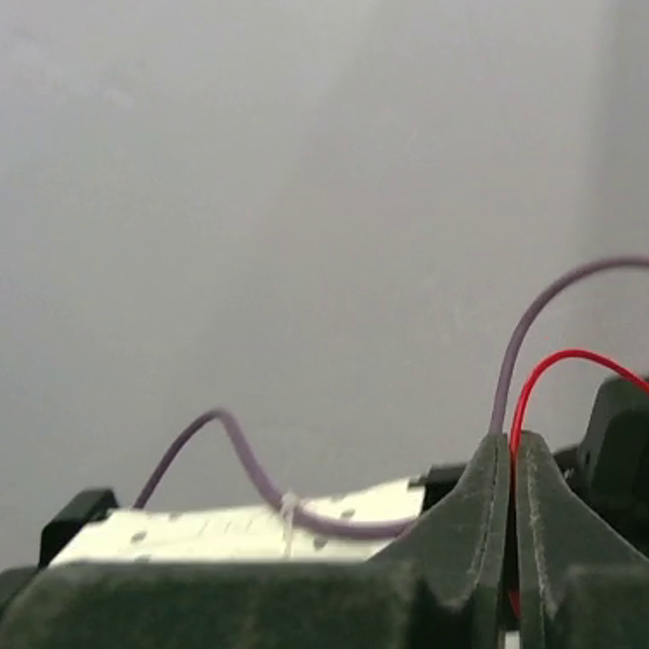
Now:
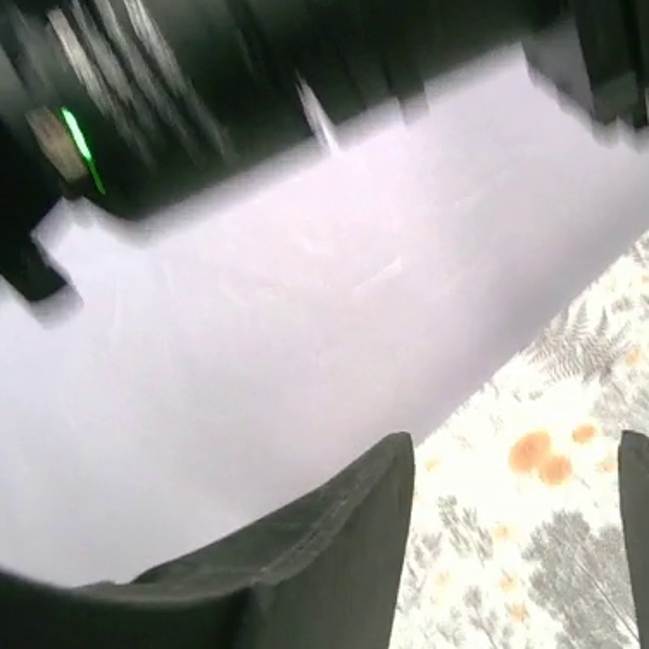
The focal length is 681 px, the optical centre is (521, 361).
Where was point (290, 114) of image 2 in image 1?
moved
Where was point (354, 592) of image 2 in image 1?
on the gripper
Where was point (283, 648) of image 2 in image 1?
on the gripper
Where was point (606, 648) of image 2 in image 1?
out of view
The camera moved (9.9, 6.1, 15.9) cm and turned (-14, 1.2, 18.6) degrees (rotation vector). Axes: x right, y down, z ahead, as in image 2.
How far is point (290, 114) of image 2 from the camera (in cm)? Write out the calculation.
Match in image 1: it moved, so can't triangulate
Depth by eye ≈ 13.5 cm
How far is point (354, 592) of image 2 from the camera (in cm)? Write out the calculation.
Match in image 1: it moves with the camera, so can't triangulate
Depth by eye ≈ 9.4 cm
